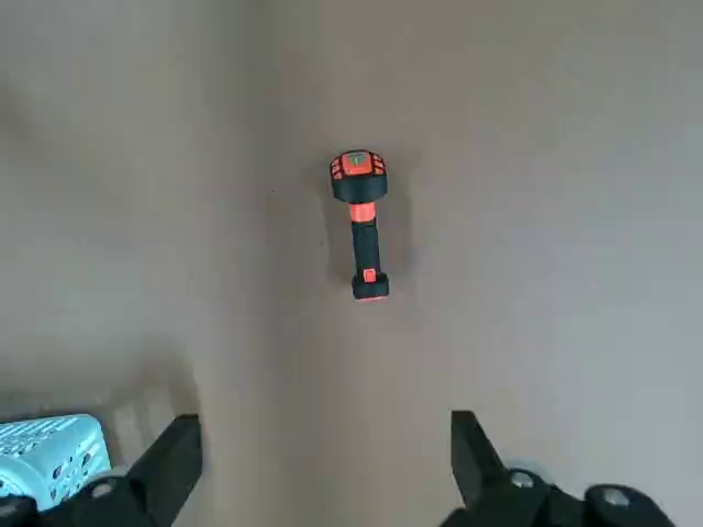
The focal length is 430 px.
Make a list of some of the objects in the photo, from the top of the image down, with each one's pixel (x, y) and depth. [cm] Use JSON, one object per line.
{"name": "black and orange flashlight", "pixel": [358, 178], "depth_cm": 50.3}
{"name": "light blue plastic basket", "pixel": [47, 460], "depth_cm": 53.3}

